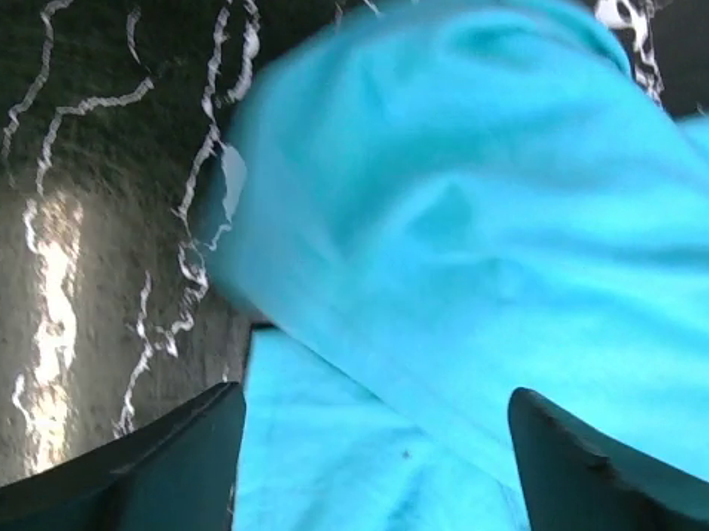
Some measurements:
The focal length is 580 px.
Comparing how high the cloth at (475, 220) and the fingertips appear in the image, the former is higher.
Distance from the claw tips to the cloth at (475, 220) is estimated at 107 mm.
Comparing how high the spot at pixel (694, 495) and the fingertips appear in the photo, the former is lower.
